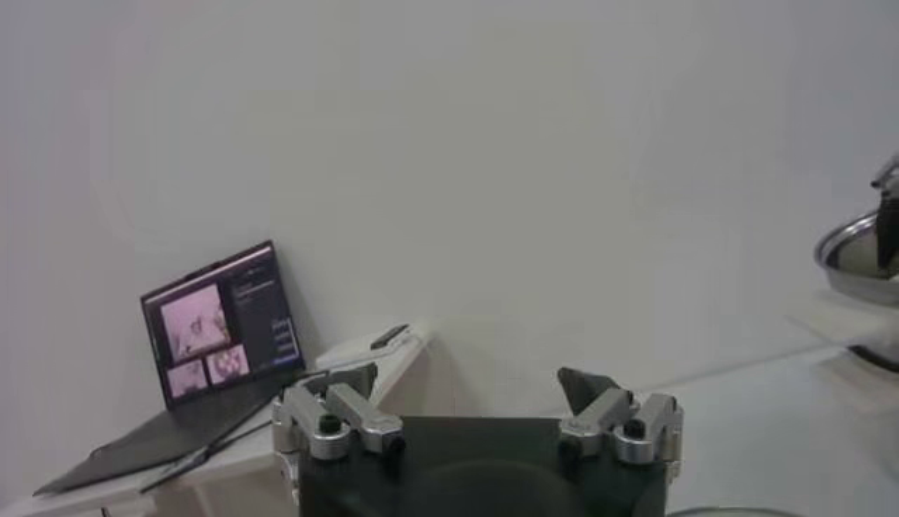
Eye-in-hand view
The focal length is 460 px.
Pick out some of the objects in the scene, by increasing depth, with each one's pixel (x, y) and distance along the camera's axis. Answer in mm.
silver metal bowl: [847, 254]; 433 mm
black laptop: [224, 337]; 895 mm

